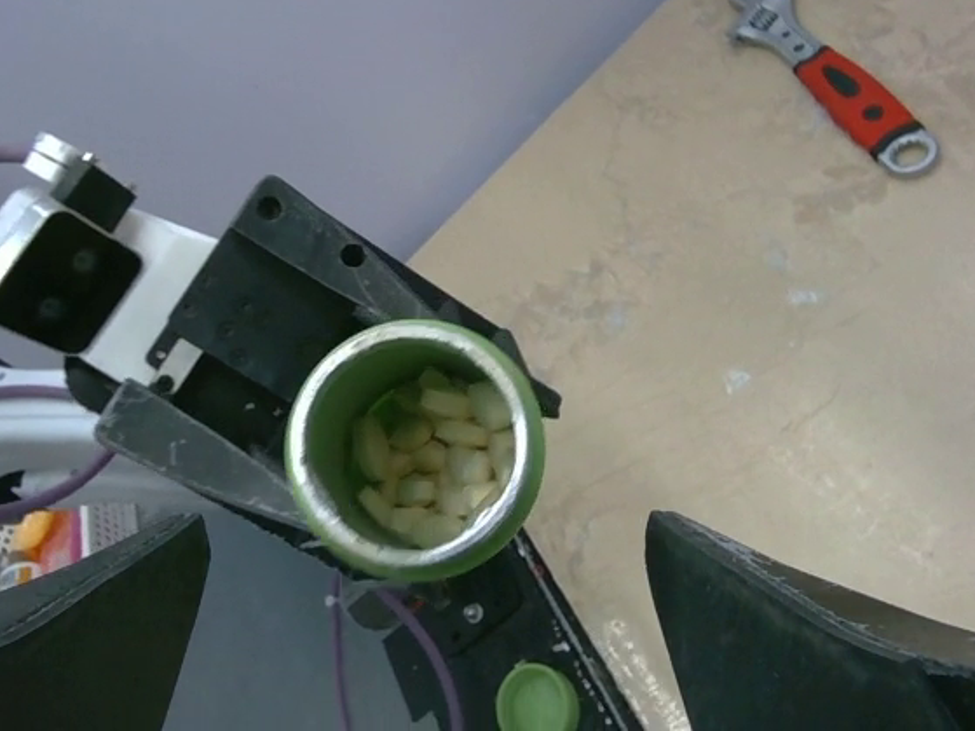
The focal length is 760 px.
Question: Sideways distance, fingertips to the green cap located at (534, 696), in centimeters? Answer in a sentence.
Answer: Relative to the jaws, the side-to-side position of the green cap located at (534, 696) is 6.9 cm right.

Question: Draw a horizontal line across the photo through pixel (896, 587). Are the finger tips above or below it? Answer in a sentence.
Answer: The finger tips appear above pixel (896, 587) in the photo.

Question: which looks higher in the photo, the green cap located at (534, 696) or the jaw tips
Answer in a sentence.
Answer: In the photo, the jaw tips appear higher than the green cap located at (534, 696).

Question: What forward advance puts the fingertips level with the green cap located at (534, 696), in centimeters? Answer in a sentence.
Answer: Measured along the approach axis, the fingertips are short of the green cap located at (534, 696) by 11.0 cm.

